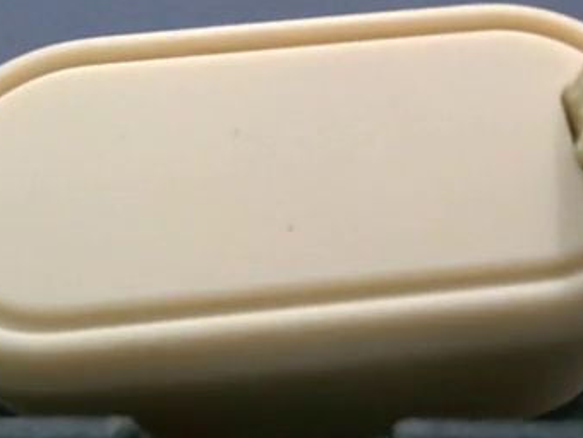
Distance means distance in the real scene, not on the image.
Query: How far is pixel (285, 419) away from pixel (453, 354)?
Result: 0.7 inches
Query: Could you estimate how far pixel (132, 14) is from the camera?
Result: 23.3 inches
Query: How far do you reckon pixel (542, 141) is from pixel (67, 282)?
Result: 1.8 inches
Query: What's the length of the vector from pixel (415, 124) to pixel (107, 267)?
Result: 1.2 inches
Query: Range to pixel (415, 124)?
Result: 2.8 inches
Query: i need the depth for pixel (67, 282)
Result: 2.6 inches
